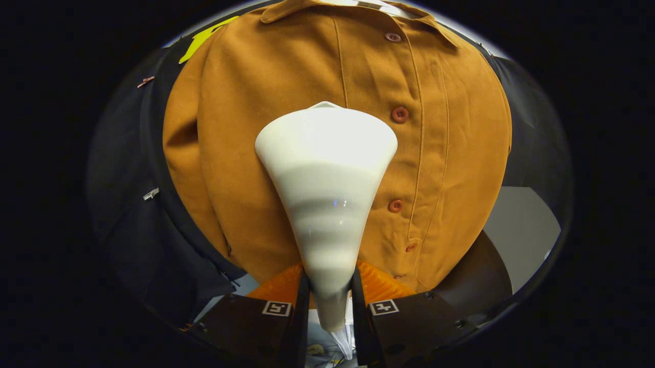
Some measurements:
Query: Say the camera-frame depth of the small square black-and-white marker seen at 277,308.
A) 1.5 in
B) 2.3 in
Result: B
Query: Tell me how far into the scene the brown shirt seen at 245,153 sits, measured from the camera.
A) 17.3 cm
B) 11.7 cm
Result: B
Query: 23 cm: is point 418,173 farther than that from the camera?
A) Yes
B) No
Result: B
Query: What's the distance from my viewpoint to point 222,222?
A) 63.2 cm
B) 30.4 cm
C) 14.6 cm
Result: C
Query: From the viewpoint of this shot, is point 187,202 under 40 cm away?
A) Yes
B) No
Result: A
